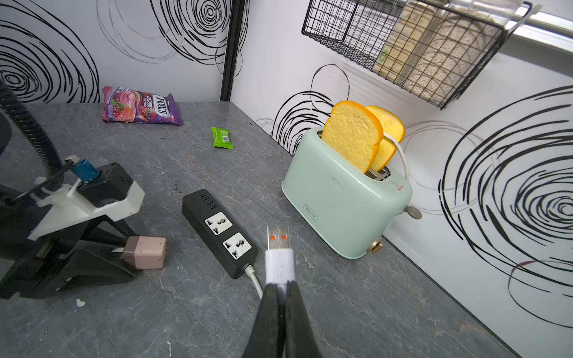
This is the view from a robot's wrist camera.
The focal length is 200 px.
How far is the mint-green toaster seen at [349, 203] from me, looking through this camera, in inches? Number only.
13.6
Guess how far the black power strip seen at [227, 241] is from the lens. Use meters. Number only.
0.318
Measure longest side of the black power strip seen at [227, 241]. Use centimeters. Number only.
15.7
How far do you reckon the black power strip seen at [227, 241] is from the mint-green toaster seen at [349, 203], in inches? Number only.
8.3
